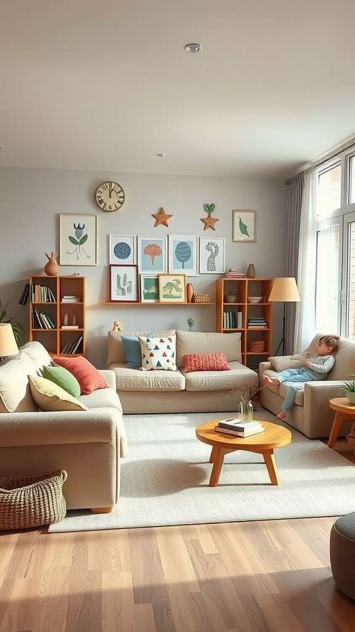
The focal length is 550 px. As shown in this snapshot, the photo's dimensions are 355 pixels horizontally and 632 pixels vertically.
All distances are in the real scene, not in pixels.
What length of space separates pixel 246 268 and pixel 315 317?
1188mm

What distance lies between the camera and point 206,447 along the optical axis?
4582 millimetres

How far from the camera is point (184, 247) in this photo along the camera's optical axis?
7055mm

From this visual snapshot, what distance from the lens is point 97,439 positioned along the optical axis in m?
3.14

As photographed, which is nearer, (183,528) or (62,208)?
(183,528)

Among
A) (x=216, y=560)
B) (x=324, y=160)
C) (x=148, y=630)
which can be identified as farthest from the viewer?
(x=324, y=160)

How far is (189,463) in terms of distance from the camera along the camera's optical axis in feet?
13.7

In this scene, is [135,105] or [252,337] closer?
[135,105]

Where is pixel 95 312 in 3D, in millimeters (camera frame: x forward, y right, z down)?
(6922, -1035, -43)

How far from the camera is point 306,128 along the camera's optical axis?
5125 millimetres

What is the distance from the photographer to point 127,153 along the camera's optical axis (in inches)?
237

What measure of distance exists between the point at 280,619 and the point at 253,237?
5.52 m

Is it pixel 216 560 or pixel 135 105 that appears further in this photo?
pixel 135 105

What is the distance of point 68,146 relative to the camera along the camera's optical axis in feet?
18.8

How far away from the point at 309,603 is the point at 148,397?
3.61m

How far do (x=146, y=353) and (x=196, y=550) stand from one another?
3448mm

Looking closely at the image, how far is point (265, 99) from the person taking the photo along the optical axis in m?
4.34

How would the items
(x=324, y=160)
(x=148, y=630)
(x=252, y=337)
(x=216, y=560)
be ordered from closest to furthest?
(x=148, y=630), (x=216, y=560), (x=324, y=160), (x=252, y=337)

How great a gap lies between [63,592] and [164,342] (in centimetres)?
398

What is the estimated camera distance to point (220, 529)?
10.0 ft

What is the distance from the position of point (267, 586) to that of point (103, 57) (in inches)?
127

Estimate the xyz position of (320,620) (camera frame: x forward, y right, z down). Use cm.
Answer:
(221, 57, 122)

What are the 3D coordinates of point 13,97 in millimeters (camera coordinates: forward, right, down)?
(4328, -1287, -1719)
